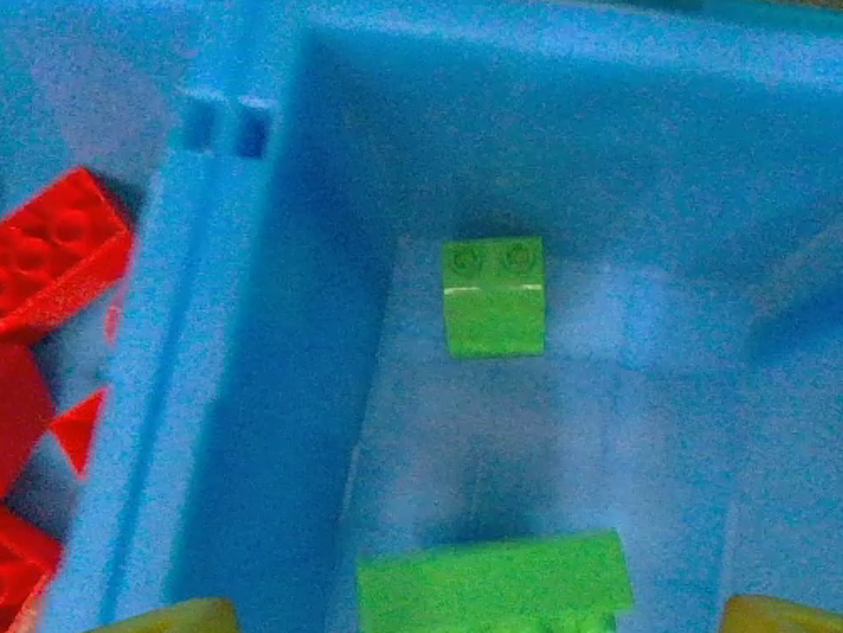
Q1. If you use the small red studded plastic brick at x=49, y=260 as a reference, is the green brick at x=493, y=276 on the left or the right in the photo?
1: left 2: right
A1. 2

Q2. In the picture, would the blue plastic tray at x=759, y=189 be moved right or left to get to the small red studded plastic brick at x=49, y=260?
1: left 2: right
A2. 1

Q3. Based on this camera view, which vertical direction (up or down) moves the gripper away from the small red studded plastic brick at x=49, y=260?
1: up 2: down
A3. 2

